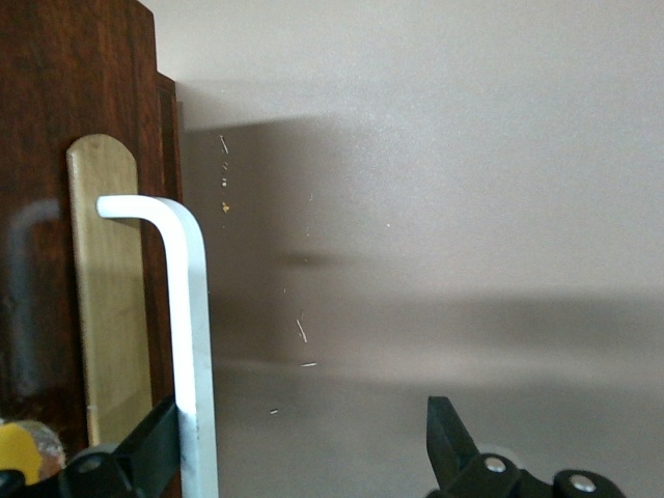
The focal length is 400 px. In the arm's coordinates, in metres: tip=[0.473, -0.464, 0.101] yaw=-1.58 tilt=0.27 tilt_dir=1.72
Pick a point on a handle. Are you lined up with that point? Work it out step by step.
Handle: pixel (192, 343)
Where the gripper would land: (363, 324)
Error right in the image ≈ -0.027 m
Error up in the image ≈ 0.037 m (as if seen from straight overhead; perspective puts the point's pixel below the landing spot)
Image right, in the arm's axes = (cos(yaw), sin(yaw)) = (cos(-1.58), sin(-1.58)) = (-0.009, -1.000)
Image up, in the arm's axes = (-sin(yaw), cos(yaw)) = (1.000, -0.009)
Move = error right × image right + error up × image up = -0.027 × (-0.009, -1.000) + 0.037 × (1.000, -0.009) = (0.037, 0.027) m
New position = tip + move = (0.473, -0.464) + (0.037, 0.027) = (0.510, -0.437) m
Length of the move = √(0.037² + 0.027²) = 0.046 m
Lined up (within 0.02 m)? 0.046 ≥ 0.02, so no
